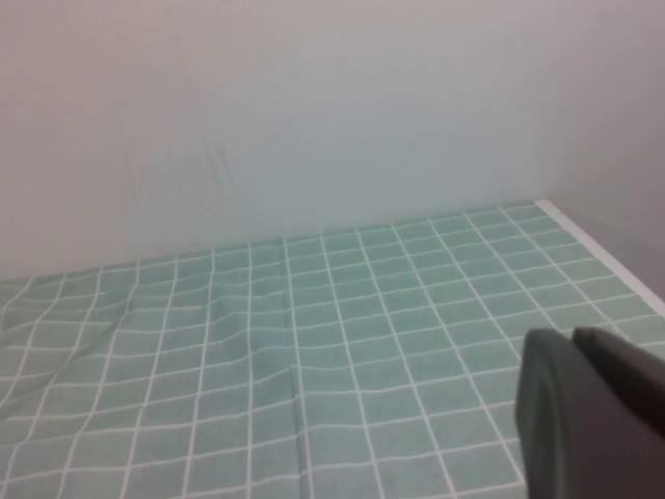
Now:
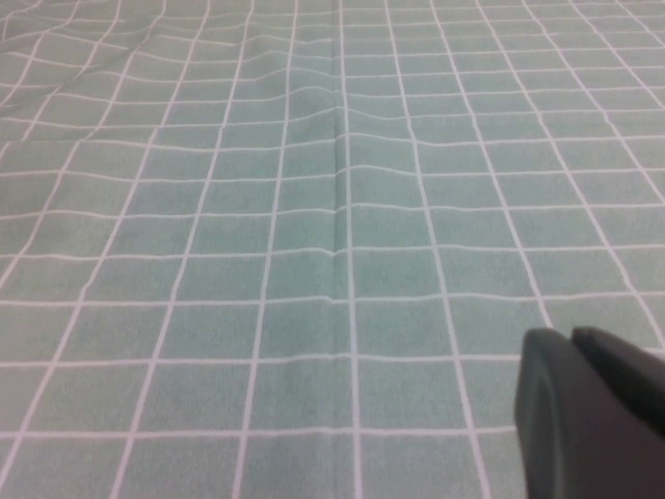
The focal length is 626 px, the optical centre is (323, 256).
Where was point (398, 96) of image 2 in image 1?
[342, 343]
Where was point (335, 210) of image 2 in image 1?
[299, 474]
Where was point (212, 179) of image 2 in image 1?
[193, 455]
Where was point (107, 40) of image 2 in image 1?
[91, 317]
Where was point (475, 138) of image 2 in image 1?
[408, 381]
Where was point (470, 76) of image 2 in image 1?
[398, 315]
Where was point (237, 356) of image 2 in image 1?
out of view
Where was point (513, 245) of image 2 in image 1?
[447, 491]
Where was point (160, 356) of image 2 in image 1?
out of view
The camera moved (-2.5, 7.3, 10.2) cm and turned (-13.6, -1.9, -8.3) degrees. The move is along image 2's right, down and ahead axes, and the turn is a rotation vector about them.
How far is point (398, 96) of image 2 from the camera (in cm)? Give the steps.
In image 1: (342, 343)
Lens distortion: small
Corrected for the turn = (342, 343) rotated by (13.6, 1.9, 8.3) degrees = (361, 198)
Shift in y = 198 - 96 = 102 px
Pixels from centre = 198 - 256 = -58 px
Depth = (focal length * move down - pixels from centre * move ahead) / shift = (626 * 7.3 - (-58) * 10.2) / 102 = (4569.8 - (-591.6)) / 102 = 5161.4 / 102 = 50.6 cm
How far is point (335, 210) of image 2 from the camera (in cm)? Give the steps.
In image 1: (299, 474)
Lens distortion: small
Corrected for the turn = (299, 474) rotated by (13.6, 1.9, 8.3) degrees = (301, 314)
Shift in y = 314 - 210 = 104 px
Pixels from centre = 314 - 256 = 58 px
Depth = (focal length * move down - pixels from centre * move ahead) / shift = (626 * 7.3 - 58 * 10.2) / 104 = (4569.8 - 591.6) / 104 = 3978.2 / 104 = 38.3 cm
